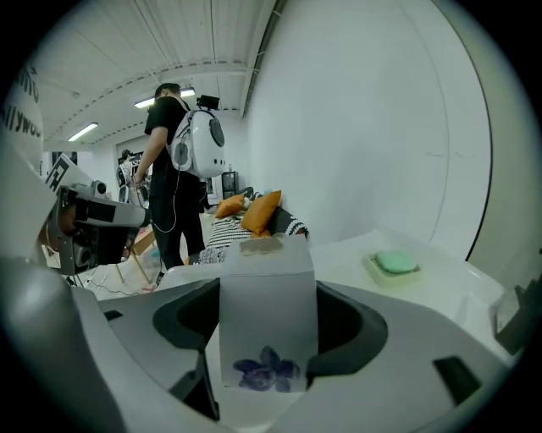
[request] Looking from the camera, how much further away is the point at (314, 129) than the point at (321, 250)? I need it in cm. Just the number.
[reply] 27
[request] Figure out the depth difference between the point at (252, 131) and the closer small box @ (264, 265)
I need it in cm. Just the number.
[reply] 202
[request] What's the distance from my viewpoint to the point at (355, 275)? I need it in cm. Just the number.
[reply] 19
